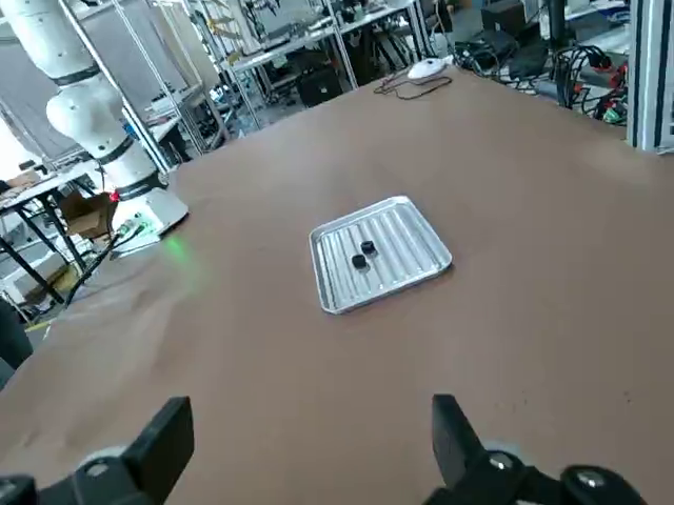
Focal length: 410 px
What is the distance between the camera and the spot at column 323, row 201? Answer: About 0.903 meters.
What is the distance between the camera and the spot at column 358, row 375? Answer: About 0.481 meters.
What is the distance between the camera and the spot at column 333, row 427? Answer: About 0.436 meters.
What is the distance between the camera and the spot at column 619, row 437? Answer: About 0.332 meters.
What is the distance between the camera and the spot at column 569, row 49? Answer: About 0.903 meters.
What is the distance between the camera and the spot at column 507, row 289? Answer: About 0.504 meters.
